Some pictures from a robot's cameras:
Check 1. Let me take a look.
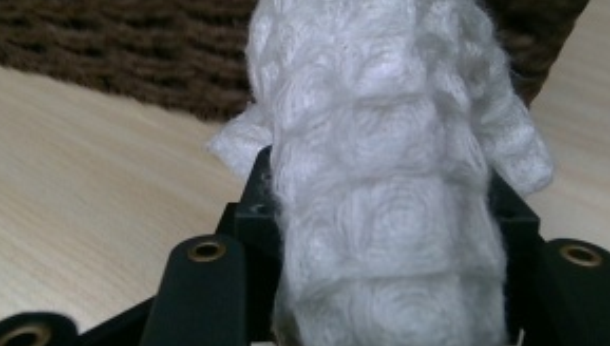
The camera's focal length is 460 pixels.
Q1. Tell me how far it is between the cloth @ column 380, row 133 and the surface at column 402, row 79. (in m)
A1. approximately 0.009 meters

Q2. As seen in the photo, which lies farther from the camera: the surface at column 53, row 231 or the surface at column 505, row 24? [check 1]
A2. the surface at column 53, row 231

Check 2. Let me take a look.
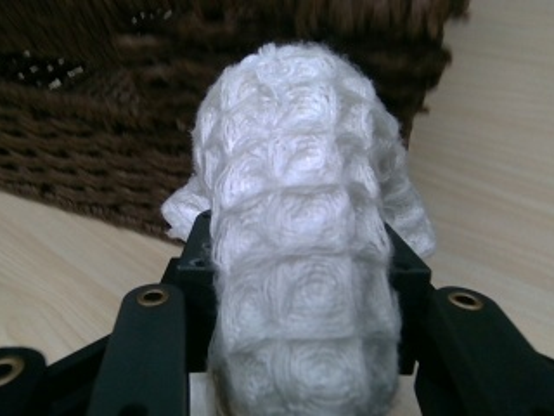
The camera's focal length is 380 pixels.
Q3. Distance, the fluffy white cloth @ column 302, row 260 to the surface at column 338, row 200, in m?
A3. approximately 0.012 meters

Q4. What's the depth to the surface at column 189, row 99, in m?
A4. approximately 0.119 meters

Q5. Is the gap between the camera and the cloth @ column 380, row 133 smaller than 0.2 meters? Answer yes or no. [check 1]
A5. yes

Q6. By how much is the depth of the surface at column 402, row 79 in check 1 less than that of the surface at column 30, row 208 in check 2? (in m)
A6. 0.141 meters

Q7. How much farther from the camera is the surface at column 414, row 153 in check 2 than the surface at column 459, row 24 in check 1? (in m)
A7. 0.162 meters

